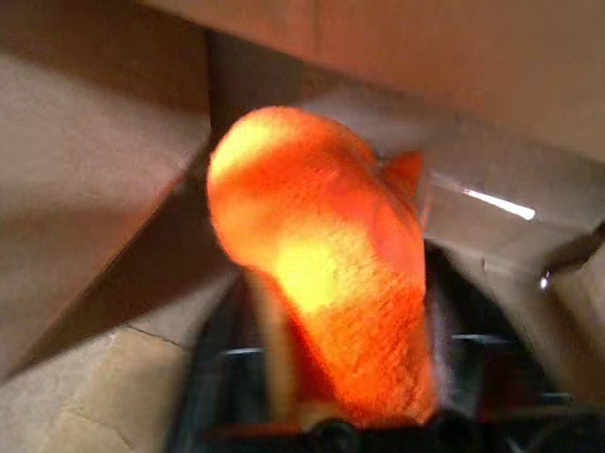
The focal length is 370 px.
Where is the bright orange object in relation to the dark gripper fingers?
It is between the dark gripper fingers at the bottom of the photo.
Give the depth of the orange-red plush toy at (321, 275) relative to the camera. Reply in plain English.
About 7.4 centimeters.
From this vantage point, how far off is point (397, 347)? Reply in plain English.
Depth: 7.1 centimeters.
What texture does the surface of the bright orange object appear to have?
It looks soft and fuzzy, like plush fabric.
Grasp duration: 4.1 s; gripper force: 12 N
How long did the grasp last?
The grasp lasted 4.1 s.
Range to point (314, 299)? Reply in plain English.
7.5 centimeters.
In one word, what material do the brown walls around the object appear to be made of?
Cardboard
